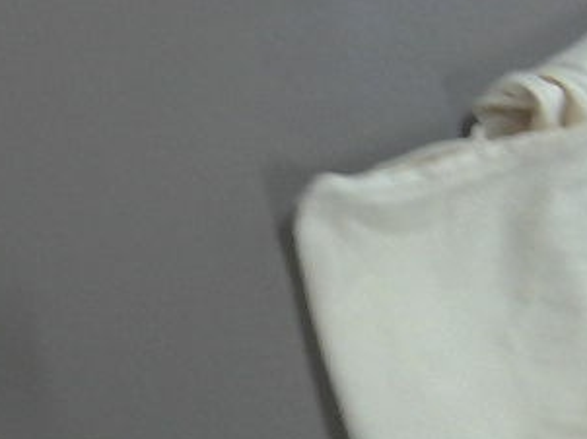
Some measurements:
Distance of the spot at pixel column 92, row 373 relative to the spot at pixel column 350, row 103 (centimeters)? 12 centimeters.
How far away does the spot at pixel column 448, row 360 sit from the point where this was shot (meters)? 0.29 meters.
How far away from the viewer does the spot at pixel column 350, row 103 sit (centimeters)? 31 centimeters.
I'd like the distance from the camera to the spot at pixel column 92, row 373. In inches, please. 10 inches.
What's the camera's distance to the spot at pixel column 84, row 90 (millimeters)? 285 millimeters.
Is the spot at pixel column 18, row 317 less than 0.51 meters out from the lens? Yep.
